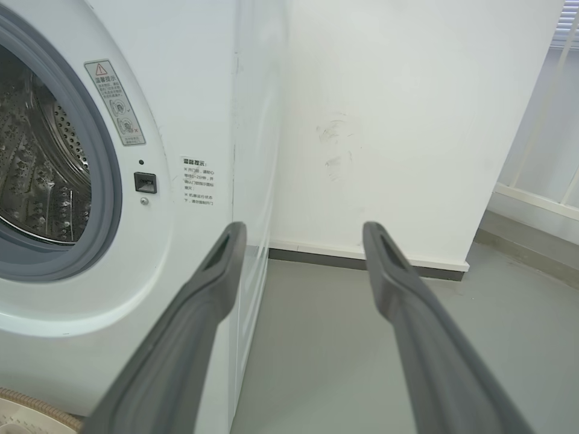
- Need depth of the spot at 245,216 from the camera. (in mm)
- roughly 395 mm
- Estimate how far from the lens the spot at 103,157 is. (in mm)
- roughly 318 mm
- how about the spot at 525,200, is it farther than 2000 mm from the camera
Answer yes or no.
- no
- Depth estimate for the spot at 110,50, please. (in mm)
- roughly 271 mm
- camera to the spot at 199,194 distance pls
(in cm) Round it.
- roughly 31 cm
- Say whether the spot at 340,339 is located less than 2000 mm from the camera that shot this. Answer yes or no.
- yes
